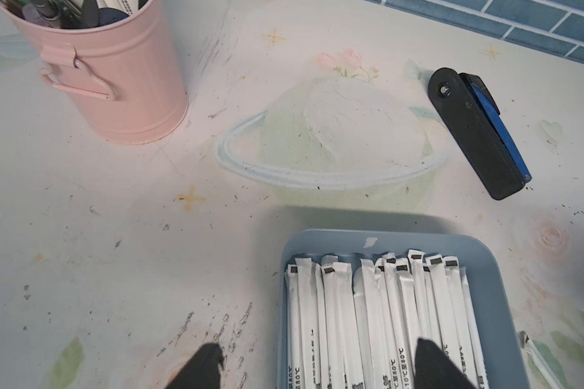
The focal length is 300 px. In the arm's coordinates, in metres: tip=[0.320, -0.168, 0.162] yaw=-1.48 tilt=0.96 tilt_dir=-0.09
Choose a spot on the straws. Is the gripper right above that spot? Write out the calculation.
Straws: at (364, 329)
Spot straight below the gripper: (269, 340)
Offset right in the picture: about 0.075 m
Offset up in the picture: about 0.006 m
Picture right, in the arm's axes = (cos(yaw), sin(yaw)) = (cos(-1.48), sin(-1.48)) = (0.091, -0.996)
Picture up, in the arm's axes = (-sin(yaw), cos(yaw)) = (0.996, 0.091)
Move = offset right * picture right + offset up * picture up = 0.075 * (0.091, -0.996) + 0.006 * (0.996, 0.091) = (0.013, -0.074) m
Target = tip + move = (0.320, -0.168) + (0.013, -0.074) = (0.333, -0.242) m
Length of the move = sqrt(0.013^2 + (-0.074)^2) = 0.075 m
Lined up (within 0.02 m)? 0.075 >= 0.02, so no
